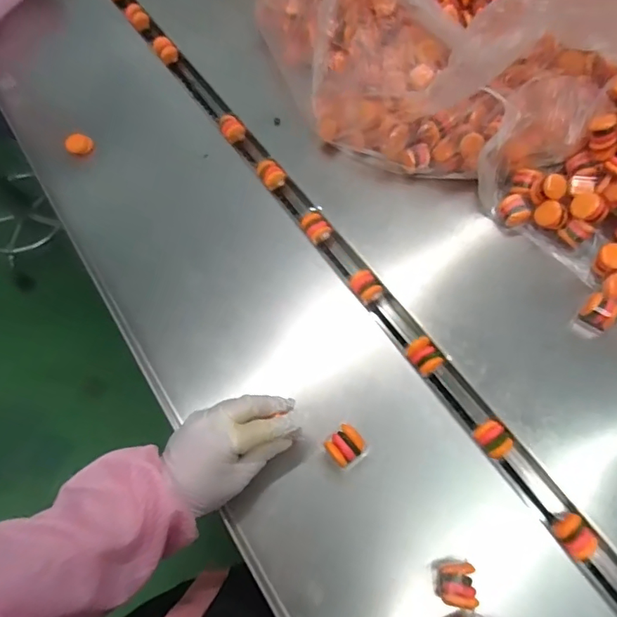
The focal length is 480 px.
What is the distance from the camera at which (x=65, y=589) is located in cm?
34.5

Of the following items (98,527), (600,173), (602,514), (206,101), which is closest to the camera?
(98,527)

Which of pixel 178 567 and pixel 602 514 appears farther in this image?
pixel 178 567

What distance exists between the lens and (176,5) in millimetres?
852

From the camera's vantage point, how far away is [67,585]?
1.136 feet

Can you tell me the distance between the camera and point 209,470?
395mm

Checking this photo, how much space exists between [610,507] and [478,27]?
490 millimetres

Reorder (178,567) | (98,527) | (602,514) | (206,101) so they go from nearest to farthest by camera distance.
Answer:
(98,527) < (602,514) < (178,567) < (206,101)

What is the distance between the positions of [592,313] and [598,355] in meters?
0.057

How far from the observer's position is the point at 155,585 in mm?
582

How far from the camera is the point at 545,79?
51.5 centimetres

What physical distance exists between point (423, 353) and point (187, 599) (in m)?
0.333

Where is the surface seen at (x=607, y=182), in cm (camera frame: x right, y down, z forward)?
(33.2, -14.0, 53.3)

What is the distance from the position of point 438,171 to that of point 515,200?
97mm

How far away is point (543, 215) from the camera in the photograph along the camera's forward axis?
54.0 cm

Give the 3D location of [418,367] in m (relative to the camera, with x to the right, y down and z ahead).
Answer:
(0.114, 0.061, 0.498)

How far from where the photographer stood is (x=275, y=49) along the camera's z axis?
27.33 inches

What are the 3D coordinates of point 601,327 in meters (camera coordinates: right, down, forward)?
(0.304, 0.019, 0.499)

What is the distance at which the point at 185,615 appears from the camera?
43.5cm

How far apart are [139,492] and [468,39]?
51.9 centimetres

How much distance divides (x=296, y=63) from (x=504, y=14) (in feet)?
0.970

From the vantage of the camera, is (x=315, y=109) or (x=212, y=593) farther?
(x=315, y=109)
